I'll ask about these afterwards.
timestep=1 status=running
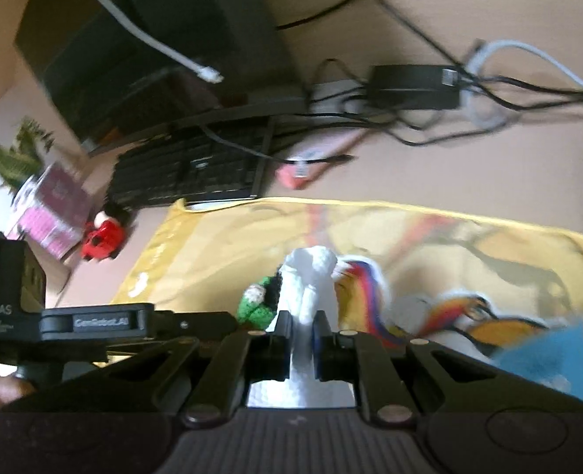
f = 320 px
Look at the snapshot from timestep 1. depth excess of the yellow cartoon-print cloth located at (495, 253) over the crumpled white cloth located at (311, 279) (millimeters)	68
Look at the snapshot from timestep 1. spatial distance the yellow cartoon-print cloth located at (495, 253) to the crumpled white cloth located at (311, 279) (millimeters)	163
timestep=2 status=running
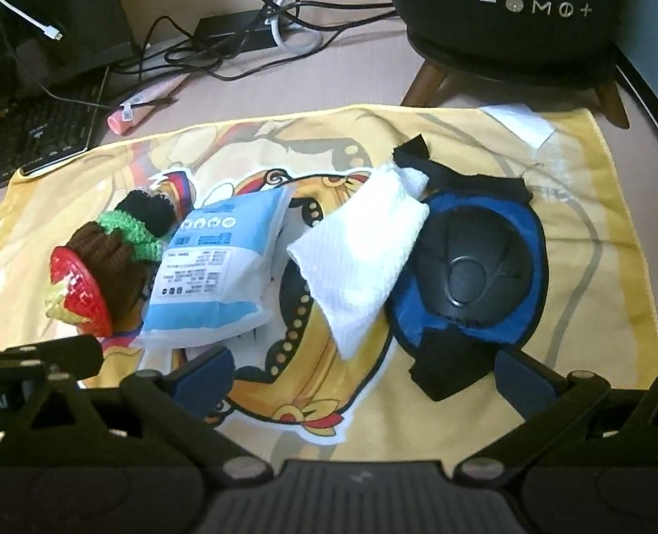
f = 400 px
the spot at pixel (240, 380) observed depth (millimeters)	232
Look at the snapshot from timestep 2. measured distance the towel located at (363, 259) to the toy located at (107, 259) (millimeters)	171
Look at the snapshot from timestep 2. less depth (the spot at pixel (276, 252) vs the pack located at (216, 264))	pack located at (216, 264)
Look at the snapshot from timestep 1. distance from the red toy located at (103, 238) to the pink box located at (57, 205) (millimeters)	223
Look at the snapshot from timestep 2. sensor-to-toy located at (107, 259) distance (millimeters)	247
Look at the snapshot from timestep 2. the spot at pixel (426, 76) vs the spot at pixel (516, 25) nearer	spot at pixel (516, 25)
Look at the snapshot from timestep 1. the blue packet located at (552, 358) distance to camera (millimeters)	126
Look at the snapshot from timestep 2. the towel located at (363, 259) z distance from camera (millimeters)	228
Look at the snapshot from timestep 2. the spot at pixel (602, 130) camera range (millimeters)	284
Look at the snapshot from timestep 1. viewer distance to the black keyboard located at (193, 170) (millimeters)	449
